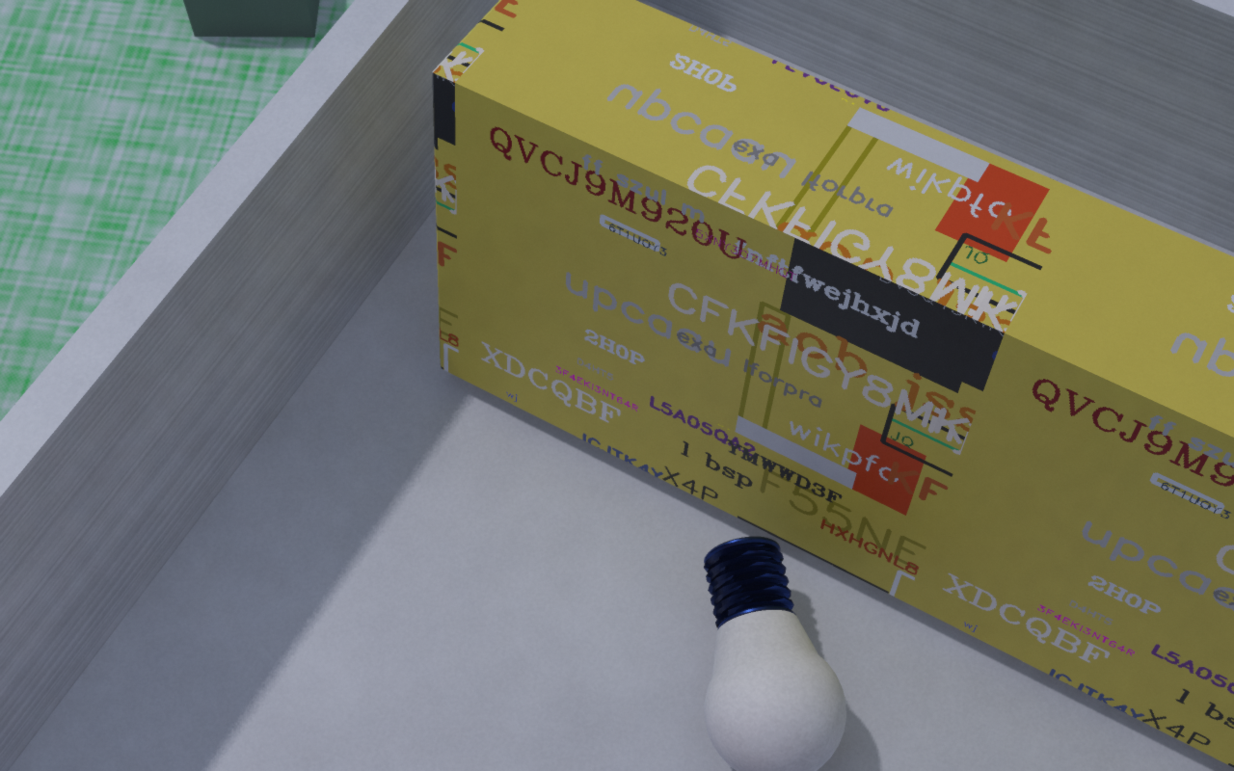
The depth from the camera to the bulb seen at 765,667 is 36.1 centimeters.
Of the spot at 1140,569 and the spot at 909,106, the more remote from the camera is the spot at 909,106.
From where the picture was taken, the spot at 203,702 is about 38.7 centimeters away.
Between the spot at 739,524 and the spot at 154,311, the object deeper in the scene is the spot at 739,524.
